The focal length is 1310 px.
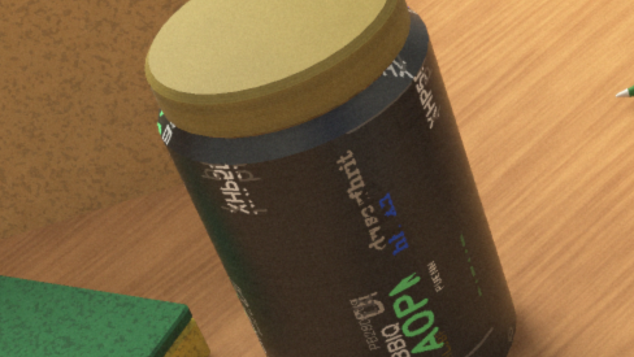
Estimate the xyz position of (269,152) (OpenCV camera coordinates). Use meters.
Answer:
(-0.013, -0.007, 0.352)

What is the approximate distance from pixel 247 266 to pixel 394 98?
70mm

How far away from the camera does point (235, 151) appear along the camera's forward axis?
14.01 inches

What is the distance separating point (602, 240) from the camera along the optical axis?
0.461 metres

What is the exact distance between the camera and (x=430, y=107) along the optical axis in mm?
370

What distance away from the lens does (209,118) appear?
1.157ft

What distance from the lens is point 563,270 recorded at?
0.456 m

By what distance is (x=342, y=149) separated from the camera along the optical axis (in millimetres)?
352

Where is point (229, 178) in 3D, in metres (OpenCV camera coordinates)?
(-0.024, 0.000, 0.360)

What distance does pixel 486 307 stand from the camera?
408 mm

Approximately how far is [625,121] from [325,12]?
7.44 inches

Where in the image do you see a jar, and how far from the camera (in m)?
(335, 187), 0.358 m

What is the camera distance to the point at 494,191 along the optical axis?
50.3cm
